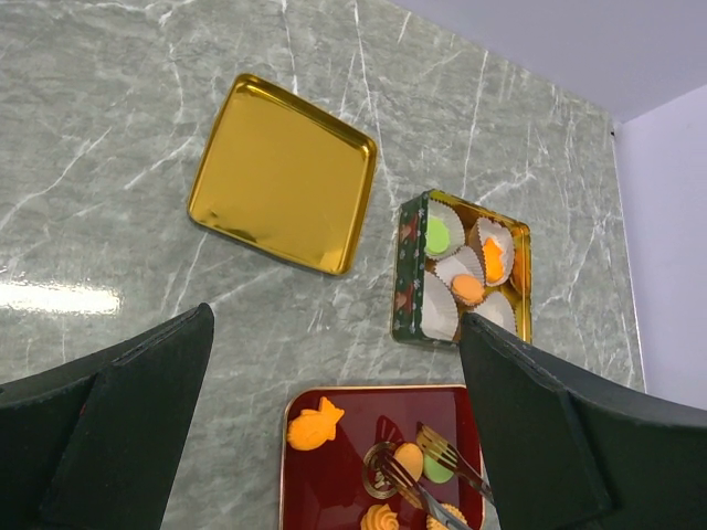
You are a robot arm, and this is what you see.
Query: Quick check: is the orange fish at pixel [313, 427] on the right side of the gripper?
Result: No
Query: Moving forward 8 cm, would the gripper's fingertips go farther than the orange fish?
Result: Yes
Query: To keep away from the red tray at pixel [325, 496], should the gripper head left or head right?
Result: Right
